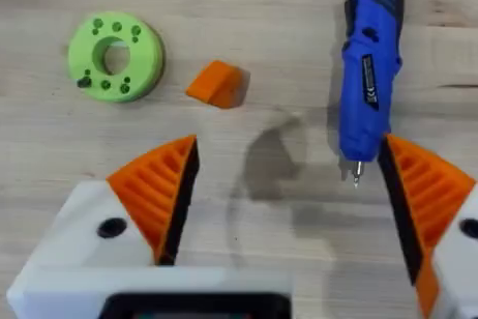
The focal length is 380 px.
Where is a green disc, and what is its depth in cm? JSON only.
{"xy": [110, 28], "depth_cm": 36.7}
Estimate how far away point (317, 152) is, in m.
0.378
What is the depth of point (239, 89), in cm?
38.2
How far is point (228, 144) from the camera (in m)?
0.382
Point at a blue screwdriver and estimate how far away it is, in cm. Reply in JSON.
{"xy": [375, 7], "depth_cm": 34.2}
